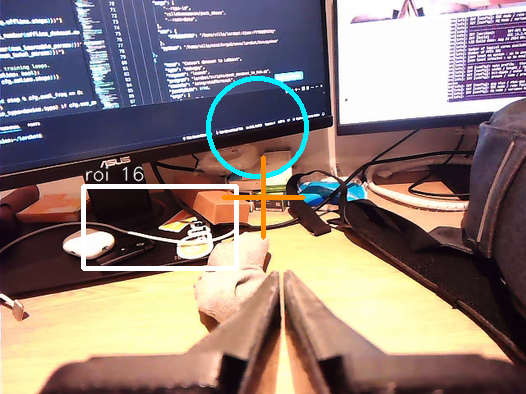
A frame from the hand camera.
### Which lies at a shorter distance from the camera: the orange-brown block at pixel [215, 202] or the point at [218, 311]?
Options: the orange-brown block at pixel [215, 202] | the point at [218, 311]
the point at [218, 311]

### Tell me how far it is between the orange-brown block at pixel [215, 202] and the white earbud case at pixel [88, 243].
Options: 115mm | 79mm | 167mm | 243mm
167mm

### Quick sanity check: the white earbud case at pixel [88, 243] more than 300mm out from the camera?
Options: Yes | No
Yes

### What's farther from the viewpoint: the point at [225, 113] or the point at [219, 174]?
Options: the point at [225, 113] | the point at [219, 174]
the point at [219, 174]

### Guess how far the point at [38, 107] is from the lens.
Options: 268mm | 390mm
390mm

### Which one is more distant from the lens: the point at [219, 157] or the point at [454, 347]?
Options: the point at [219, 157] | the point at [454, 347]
the point at [219, 157]

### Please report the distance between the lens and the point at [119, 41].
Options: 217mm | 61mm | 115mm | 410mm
410mm

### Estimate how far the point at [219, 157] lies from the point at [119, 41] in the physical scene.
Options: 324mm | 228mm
228mm

